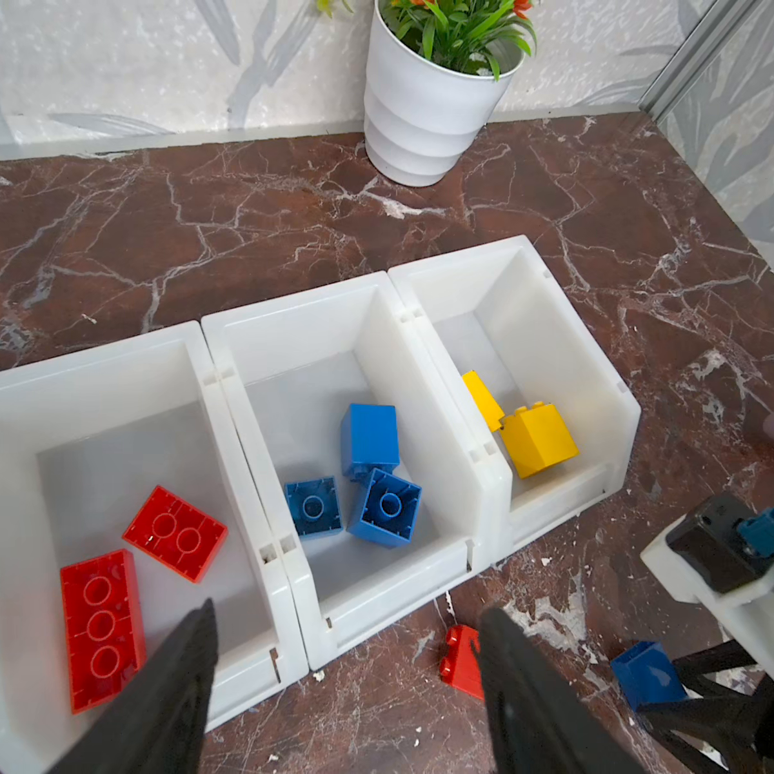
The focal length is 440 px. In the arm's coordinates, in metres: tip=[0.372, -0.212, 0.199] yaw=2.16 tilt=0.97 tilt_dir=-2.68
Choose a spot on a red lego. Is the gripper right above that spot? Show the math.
Red lego: at (175, 533)
Going straight down, the gripper lands at: (292, 635)
Gap right in the image ~ -0.066 m
Gap up in the image ~ 0.049 m
Image right, in the arm's axes = (cos(yaw), sin(yaw)) = (cos(2.16), sin(2.16)) = (-0.556, 0.831)
Image up, in the arm's axes = (-sin(yaw), cos(yaw)) = (-0.831, -0.556)
Move = gap right * image right + gap up * image up = -0.066 * (-0.556, 0.831) + 0.049 * (-0.831, -0.556) = (-0.004, -0.082) m
New position = tip + move = (0.372, -0.212) + (-0.004, -0.082) = (0.368, -0.294) m
Length of the move = sqrt((-0.004)**2 + (-0.082)**2) = 0.082 m
Lined up (within 0.02 m)? 0.082 >= 0.02, so no
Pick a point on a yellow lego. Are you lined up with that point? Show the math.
Yellow lego: at (536, 436)
Going straight down, the gripper lands at: (292, 635)
Gap right in the image ~ 0.168 m
Gap up in the image ~ 0.115 m
Image right, in the arm's axes = (cos(yaw), sin(yaw)) = (cos(2.16), sin(2.16)) = (-0.556, 0.831)
Image up, in the arm's axes = (-sin(yaw), cos(yaw)) = (-0.831, -0.556)
Move = gap right * image right + gap up * image up = 0.168 * (-0.556, 0.831) + 0.115 * (-0.831, -0.556) = (-0.189, 0.076) m
New position = tip + move = (0.372, -0.212) + (-0.189, 0.076) = (0.183, -0.136) m
Length of the move = sqrt((-0.189)**2 + 0.076**2) = 0.204 m
Lined up (within 0.02 m)? 0.204 >= 0.02, so no
